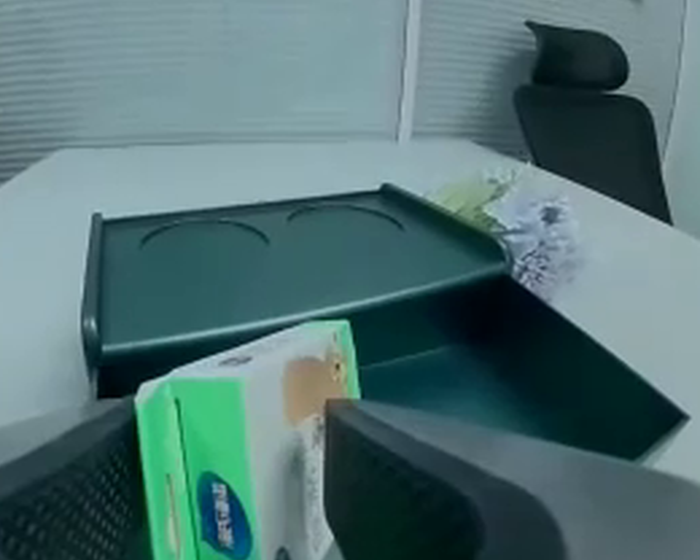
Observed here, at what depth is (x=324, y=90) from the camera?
907 millimetres

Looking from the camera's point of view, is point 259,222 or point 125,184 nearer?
point 259,222

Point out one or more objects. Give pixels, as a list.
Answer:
- tray (558, 380)
- bandage box (246, 512)

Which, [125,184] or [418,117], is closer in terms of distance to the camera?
[125,184]

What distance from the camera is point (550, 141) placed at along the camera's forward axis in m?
0.903

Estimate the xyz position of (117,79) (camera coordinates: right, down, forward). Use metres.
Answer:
(-0.503, -0.442, 0.725)

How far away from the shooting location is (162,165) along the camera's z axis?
2.288ft

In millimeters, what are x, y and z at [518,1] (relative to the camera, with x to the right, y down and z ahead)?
(499, -707, 956)

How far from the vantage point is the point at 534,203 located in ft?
1.211

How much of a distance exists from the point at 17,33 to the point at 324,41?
725mm

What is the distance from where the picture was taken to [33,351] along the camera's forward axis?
0.260 meters

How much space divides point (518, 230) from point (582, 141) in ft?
2.651

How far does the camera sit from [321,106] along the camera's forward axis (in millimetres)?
925

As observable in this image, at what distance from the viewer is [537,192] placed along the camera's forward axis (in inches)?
15.06

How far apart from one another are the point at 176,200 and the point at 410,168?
1.547 ft

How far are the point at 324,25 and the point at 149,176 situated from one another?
21.38 inches

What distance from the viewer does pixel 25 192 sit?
0.524m

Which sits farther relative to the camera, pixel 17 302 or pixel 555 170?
pixel 555 170
